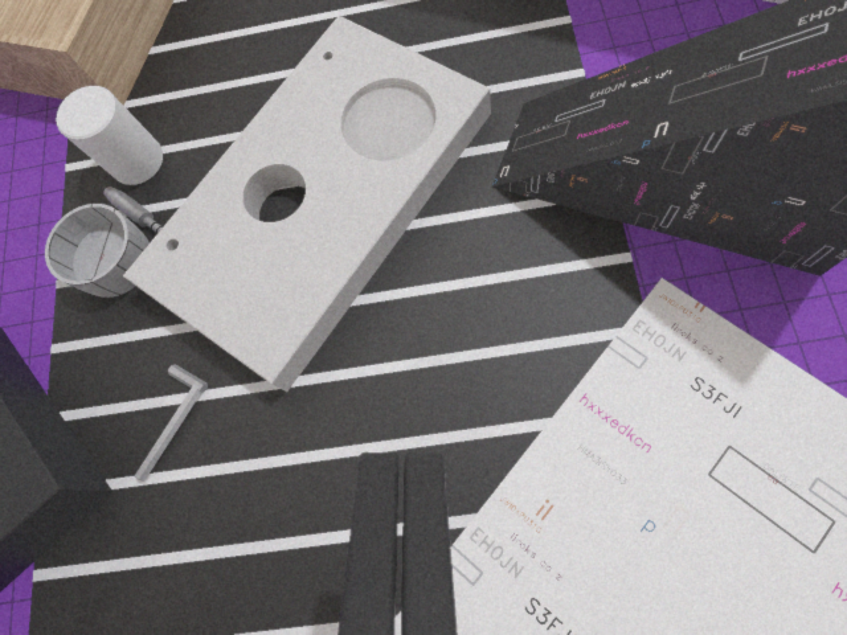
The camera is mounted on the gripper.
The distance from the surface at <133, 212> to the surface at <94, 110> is 42 mm.
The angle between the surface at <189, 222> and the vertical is 90 deg.
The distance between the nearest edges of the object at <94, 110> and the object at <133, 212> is 4 mm.
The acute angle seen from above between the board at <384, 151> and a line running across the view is 55 deg.
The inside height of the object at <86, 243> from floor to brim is 14 mm.
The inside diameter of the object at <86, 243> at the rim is 33 mm.
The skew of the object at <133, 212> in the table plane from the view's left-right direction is 37 deg.
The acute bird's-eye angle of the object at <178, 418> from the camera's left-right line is 61 deg.
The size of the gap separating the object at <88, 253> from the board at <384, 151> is 4 mm.
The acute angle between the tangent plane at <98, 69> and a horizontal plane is 90 deg.
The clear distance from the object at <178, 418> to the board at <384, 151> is 15 mm.
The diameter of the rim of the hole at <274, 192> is 26 mm.
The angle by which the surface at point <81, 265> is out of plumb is 90 deg.
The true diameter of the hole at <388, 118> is 39 mm.
